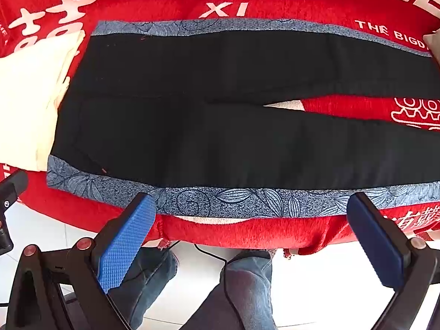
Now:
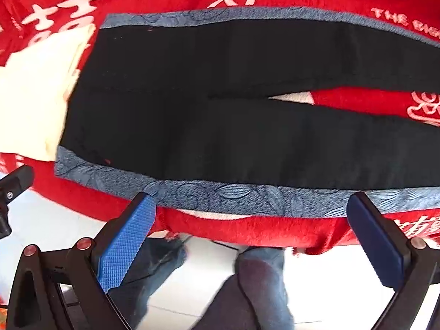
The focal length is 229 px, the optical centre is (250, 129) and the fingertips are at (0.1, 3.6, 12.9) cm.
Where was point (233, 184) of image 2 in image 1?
[233, 189]
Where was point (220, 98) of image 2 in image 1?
[216, 105]
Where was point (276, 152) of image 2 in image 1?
[273, 156]
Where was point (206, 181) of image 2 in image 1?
[207, 186]
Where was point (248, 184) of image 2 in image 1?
[247, 188]
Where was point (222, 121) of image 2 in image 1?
[220, 128]
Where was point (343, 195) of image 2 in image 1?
[336, 195]
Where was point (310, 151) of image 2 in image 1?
[304, 155]
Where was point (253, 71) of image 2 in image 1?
[247, 80]
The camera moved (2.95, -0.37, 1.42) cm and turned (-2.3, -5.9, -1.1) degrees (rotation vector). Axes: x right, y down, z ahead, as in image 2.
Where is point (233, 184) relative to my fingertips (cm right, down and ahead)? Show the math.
Match in image 1: (233, 189)
Lens distortion: small
Without the rotation = (233, 189) rotated by (2.3, 5.9, 1.1) degrees = (256, 179)
Disparity in x = 256 - 233 = 23 px
Pixels from centre = 256 - 250 = 6 px
Depth = (focal length * move right - pixels from centre * move ahead) / disparity = (229 * 2.95 - 6 * 1.42) / 23 = (675.55 - 8.52) / 23 = 667.03 / 23 = 29.0 cm
Right of the camera ~ -2.2 cm
Down from the camera ~ 7.2 cm
Offset = (right, down, depth) - fingertips = (-2.2, 7.2, 29.0) - (0.1, 3.6, 12.9) = (-2.3, 3.6, 16.1) cm
Between the fingers? no
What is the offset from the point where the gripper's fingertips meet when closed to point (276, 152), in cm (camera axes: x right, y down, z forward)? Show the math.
Match in image 1: (273, 156)
Lens distortion: small
Without the rotation = (273, 156) rotated by (2.3, 5.9, 1.1) degrees = (297, 148)
Disparity in x = 297 - 276 = 21 px
Pixels from centre = 297 - 250 = 47 px
Depth = (focal length * move right - pixels from centre * move ahead) / disparity = (229 * 2.95 - 47 * 1.42) / 21 = (675.55 - 66.74) / 21 = 608.81 / 21 = 29.0 cm
Right of the camera = (x - centre x) * depth / focal length = (276 - 250) * 29.0 / 229 = 3.3 cm
Down from the camera = (y - centre y) * depth / focal length = (152 - 129) * 29.0 / 229 = 2.9 cm
Offset = (right, down, depth) - fingertips = (3.3, 2.9, 29.0) - (0.1, 3.6, 12.9) = (3.2, -0.7, 16.1) cm
Between the fingers? no
